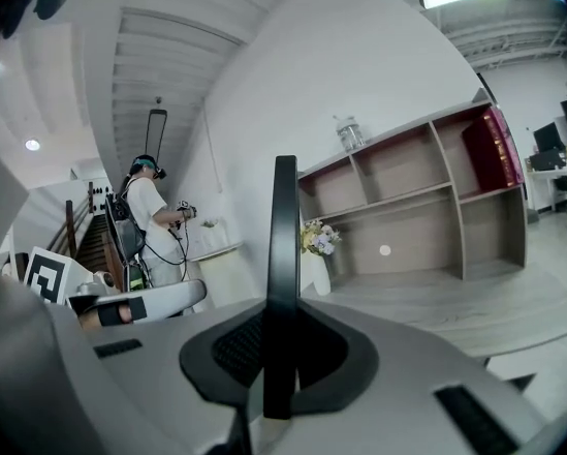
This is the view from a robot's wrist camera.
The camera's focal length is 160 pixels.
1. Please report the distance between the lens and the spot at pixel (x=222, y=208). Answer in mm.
Around 1565mm
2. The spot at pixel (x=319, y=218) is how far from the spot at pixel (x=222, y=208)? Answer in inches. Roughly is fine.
Around 48in
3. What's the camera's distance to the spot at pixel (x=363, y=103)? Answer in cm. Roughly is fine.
Around 54cm
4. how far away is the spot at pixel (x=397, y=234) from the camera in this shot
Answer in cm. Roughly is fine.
Around 58cm
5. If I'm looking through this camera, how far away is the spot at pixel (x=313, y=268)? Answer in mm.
Around 650mm
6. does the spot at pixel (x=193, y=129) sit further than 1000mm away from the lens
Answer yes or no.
Yes
